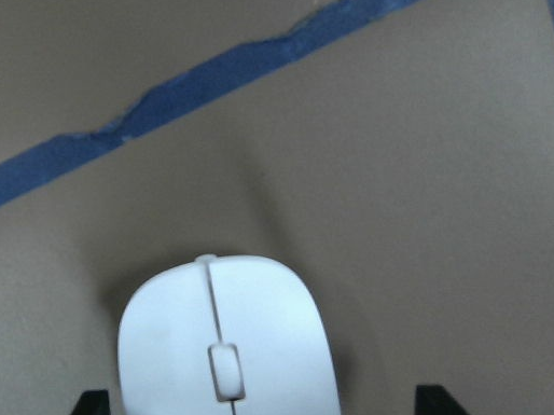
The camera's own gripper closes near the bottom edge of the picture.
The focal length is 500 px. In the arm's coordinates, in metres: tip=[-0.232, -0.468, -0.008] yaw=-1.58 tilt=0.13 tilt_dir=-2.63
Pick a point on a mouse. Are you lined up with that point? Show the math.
Mouse: at (227, 382)
Going straight down, the gripper lands at: (260, 401)
Offset right in the picture ≈ -0.011 m
Offset up in the picture ≈ 0.022 m
Picture right, in the arm's axes = (cos(yaw), sin(yaw)) = (cos(-1.58), sin(-1.58)) = (-0.009, -1.000)
Picture up, in the arm's axes = (-sin(yaw), cos(yaw)) = (1.000, -0.009)
Move = offset right × picture right + offset up × picture up = -0.011 × (-0.009, -1.000) + 0.022 × (1.000, -0.009) = (0.022, 0.011) m
Target = tip + move = (-0.232, -0.468) + (0.022, 0.011) = (-0.210, -0.457) m
Distance to move = √(0.022² + 0.011²) = 0.025 m
Lined up (within 0.02 m)? 0.025 ≥ 0.02, so no
